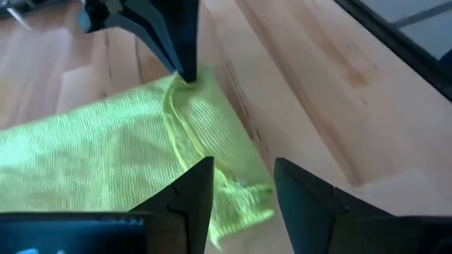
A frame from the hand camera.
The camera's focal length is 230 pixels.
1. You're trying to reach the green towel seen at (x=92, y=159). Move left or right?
left
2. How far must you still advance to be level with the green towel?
roughly 6.6 cm
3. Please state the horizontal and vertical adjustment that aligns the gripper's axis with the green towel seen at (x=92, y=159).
left 11.9 cm; down 2.9 cm
